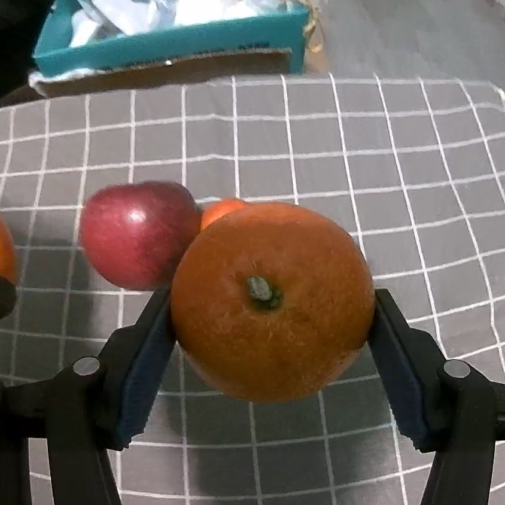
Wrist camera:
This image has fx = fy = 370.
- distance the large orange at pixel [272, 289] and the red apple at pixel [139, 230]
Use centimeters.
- 11.4 centimeters
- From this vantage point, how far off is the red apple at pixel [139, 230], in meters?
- 0.180 meters
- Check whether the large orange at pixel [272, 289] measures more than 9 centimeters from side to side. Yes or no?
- No
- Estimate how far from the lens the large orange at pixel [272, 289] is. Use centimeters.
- 8.9 centimeters
